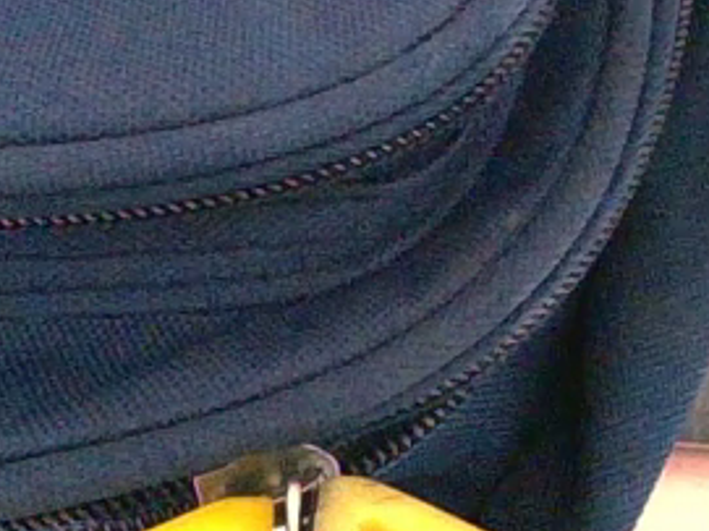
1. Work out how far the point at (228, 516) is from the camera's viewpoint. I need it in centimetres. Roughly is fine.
The depth is 9 cm.
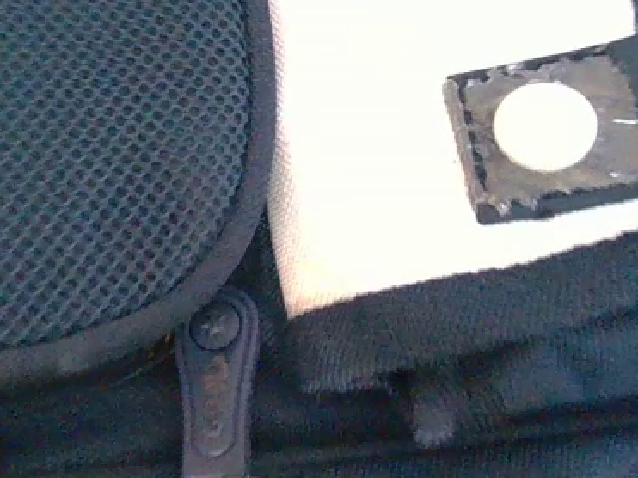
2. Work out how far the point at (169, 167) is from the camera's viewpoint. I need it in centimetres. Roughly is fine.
The depth is 10 cm.
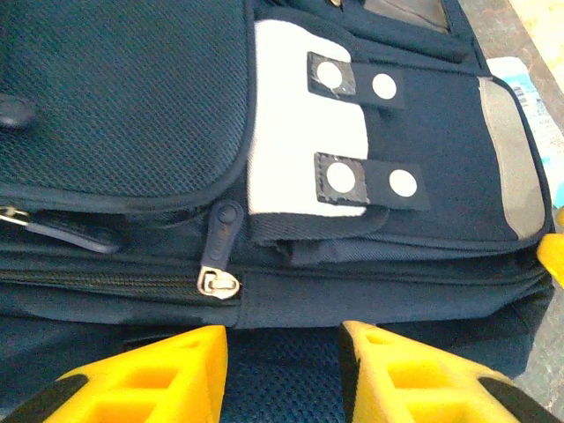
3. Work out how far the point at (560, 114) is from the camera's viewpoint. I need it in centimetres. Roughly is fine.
The depth is 43 cm.
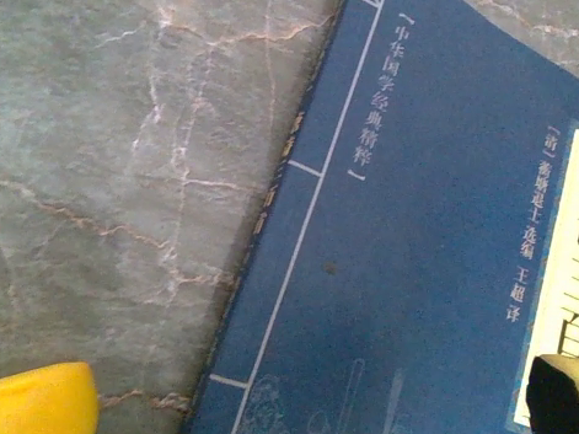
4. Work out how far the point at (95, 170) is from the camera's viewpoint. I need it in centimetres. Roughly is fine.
The depth is 10 cm.
